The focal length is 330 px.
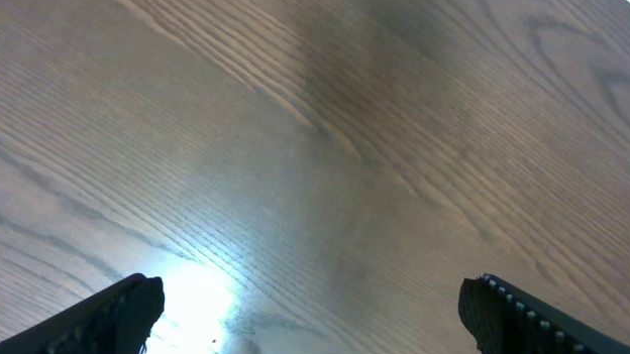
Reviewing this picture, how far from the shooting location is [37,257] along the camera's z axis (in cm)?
32.5

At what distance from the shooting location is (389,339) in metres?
0.363

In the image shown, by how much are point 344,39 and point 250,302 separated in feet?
0.997

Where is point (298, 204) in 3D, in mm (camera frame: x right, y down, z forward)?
(-18, 29, 355)

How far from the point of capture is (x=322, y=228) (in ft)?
1.172

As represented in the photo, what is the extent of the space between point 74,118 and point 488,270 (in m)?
0.480

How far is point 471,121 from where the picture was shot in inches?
14.95

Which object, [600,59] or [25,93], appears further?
[600,59]

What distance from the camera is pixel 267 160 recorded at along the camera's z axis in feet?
1.156

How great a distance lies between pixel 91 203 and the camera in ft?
1.088

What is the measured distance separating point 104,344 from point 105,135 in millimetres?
320

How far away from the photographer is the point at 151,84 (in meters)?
0.341

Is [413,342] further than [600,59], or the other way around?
[600,59]

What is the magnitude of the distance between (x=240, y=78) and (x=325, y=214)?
0.567 feet

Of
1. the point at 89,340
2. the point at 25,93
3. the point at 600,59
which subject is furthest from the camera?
the point at 600,59

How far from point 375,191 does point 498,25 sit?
24.8cm

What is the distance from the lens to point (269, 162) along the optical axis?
35.3cm

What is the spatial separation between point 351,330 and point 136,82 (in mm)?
351

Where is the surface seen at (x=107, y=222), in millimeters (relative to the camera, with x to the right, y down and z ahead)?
(-213, 47, 333)

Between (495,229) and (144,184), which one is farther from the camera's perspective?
(495,229)

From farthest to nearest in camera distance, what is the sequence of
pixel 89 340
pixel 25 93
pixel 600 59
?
pixel 600 59 → pixel 25 93 → pixel 89 340

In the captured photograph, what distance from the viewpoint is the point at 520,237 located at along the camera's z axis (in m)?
0.383

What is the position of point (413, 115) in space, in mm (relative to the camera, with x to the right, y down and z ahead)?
(112, -70, 372)
